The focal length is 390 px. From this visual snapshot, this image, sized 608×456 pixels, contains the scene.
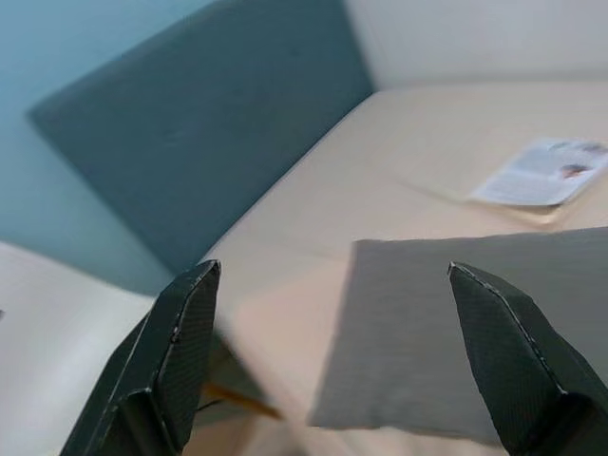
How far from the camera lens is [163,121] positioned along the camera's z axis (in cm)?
88.7

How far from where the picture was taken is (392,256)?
0.55 m

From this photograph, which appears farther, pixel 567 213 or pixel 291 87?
pixel 291 87

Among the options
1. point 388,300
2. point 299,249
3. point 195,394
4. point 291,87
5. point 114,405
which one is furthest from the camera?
point 291,87

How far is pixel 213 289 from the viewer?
10.4 centimetres

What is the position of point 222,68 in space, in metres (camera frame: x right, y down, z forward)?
(-0.196, -0.369, 0.920)

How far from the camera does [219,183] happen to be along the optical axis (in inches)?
38.54

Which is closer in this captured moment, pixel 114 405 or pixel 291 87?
pixel 114 405

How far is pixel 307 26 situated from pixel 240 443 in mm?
1104

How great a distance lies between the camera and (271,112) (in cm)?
100.9

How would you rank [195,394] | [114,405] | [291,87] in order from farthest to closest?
[291,87], [195,394], [114,405]

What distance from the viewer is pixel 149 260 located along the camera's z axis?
1.01m

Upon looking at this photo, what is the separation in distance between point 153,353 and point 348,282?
0.51m

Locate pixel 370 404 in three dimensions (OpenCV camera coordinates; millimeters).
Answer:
(74, 201, 428)

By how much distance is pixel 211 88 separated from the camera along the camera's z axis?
918mm

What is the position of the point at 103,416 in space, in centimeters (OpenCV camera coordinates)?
(-3.3, 3.1, 6.2)

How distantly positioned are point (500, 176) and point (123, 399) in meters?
0.74

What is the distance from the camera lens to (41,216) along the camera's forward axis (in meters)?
0.87

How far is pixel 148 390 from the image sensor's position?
0.07 metres

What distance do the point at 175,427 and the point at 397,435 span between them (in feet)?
1.45

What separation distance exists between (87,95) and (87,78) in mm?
45

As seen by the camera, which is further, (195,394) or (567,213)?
(567,213)

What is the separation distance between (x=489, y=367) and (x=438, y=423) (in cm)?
34.6
